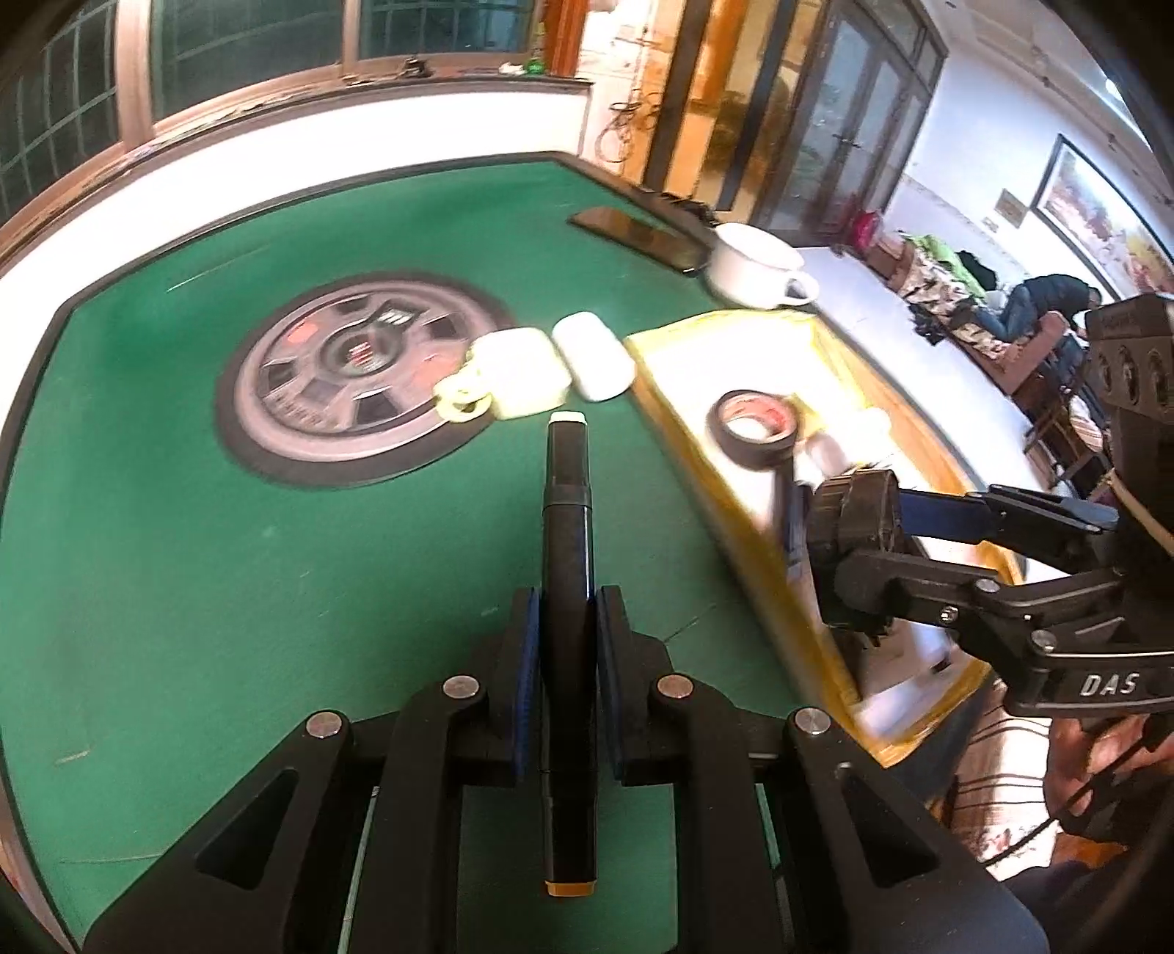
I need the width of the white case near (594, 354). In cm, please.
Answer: 3.7 cm.
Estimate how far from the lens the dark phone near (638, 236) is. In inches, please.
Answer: 17.0 in.
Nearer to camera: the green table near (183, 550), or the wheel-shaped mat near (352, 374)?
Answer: The green table.
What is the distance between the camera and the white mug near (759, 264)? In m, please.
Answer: 0.331 m.
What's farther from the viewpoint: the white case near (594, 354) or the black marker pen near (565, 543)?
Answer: The white case.
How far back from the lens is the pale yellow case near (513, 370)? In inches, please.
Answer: 10.3 in.
